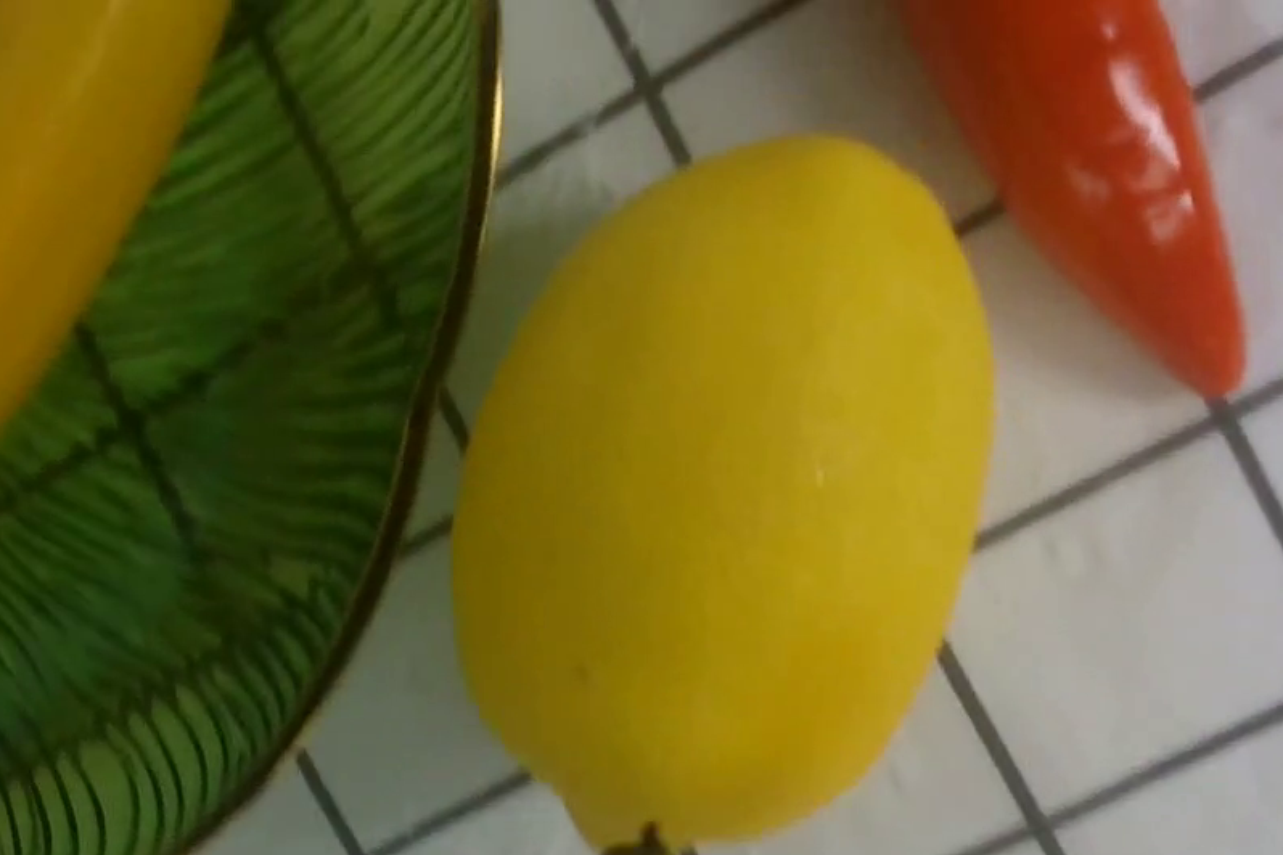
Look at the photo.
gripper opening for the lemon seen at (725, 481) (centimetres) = 6.3
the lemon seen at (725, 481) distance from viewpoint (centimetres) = 16.7
